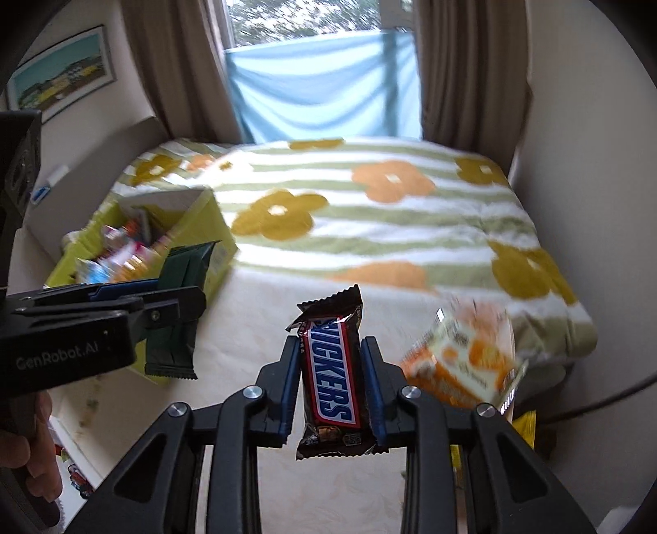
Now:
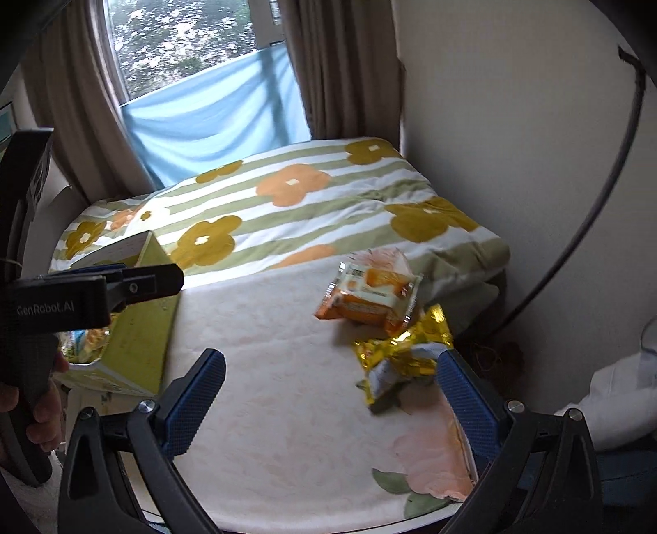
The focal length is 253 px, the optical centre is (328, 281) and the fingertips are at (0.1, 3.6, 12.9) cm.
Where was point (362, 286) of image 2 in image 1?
[462, 362]
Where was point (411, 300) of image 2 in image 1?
[508, 395]
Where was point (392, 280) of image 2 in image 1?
[498, 365]
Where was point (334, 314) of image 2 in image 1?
[414, 383]
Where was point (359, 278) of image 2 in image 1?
[462, 349]
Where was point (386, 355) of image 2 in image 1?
[456, 462]
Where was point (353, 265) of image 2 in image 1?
[456, 323]
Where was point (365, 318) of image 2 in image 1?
[450, 402]
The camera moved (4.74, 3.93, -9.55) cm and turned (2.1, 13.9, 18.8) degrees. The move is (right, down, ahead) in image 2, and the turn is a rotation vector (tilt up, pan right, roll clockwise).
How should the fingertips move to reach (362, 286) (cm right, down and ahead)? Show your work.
Match in image 1: (462, 362)
Lens distortion: too large to triangulate
Estimated depth ≈ 32.1 cm
Right of the camera = (x − centre x) × depth / focal length = (362 − 328) × 32.1 / 253 = 4.3 cm
Down from the camera = (y − centre y) × depth / focal length = (286 − 281) × 32.1 / 253 = 0.6 cm
From the fingertips = (right, down, depth) − fingertips = (4.3, 0.6, 32.1) − (0.1, 3.6, 12.9) = (4.2, -3.0, 19.2) cm
Between the fingers? no
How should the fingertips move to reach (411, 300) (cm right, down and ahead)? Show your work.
Match in image 1: (508, 395)
Lens distortion: too large to triangulate
Estimated depth ≈ 31.1 cm
Right of the camera ≈ 10.6 cm
Down from the camera ≈ 2.4 cm
From the fingertips = (right, down, depth) − fingertips = (10.6, 2.4, 31.1) − (0.1, 3.6, 12.9) = (10.5, -1.2, 18.2) cm
Between the fingers? no
